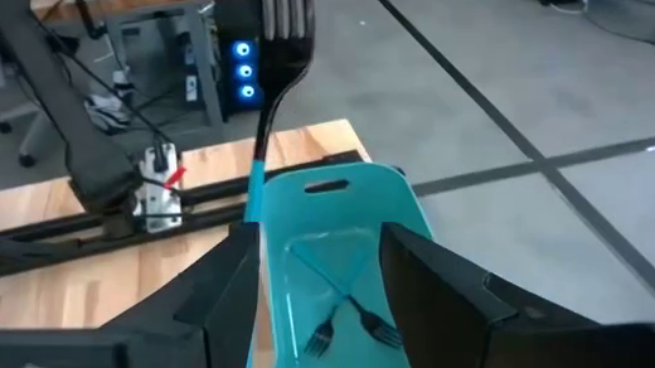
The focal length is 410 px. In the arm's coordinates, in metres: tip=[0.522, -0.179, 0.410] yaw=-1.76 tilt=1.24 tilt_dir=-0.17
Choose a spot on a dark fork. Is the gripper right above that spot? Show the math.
Dark fork: at (319, 344)
Going straight down, the gripper lands: below the image
Offset right in the image: about 0.000 m
Offset up in the image: about 0.169 m
Image right, in the arm's axes = (cos(yaw), sin(yaw)) = (cos(-1.76), sin(-1.76)) = (-0.188, -0.982)
Image up, in the arm's axes = (-sin(yaw), cos(yaw)) = (0.982, -0.188)
Move = offset right * image right + offset up * image up = 0.000 * (-0.188, -0.982) + 0.169 * (0.982, -0.188) = (0.166, -0.032) m
Goal = tip + move = (0.522, -0.179) + (0.166, -0.032) = (0.688, -0.211) m
Length of the move = sqrt(0.166^2 + (-0.032)^2) = 0.169 m
Lined up (within 0.02 m)? 0.169 >= 0.02, so no
